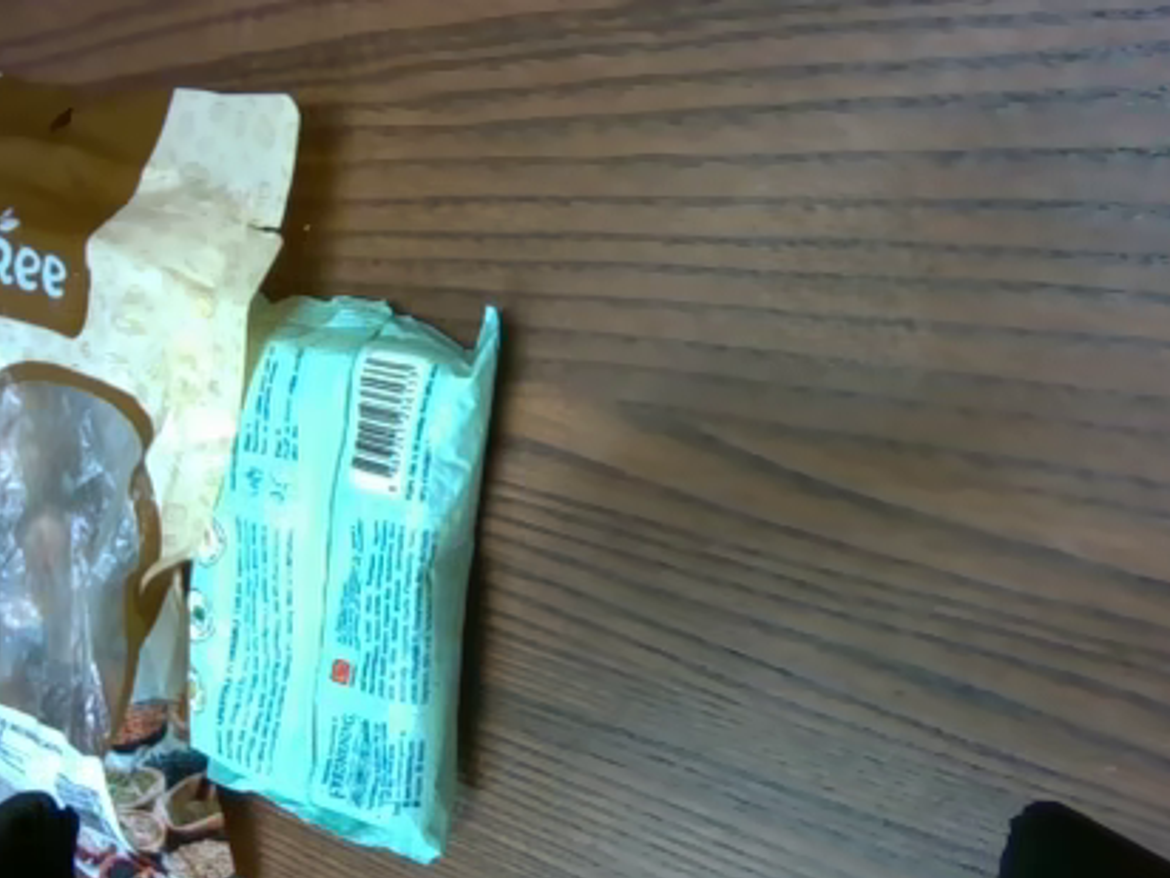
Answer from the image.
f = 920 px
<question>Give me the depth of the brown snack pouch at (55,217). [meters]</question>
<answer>0.210 m</answer>
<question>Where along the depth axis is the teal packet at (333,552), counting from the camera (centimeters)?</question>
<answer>20.6 cm</answer>
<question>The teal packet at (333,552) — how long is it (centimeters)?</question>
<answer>12.2 cm</answer>
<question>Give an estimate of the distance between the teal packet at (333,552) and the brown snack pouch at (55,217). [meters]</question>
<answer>0.101 m</answer>
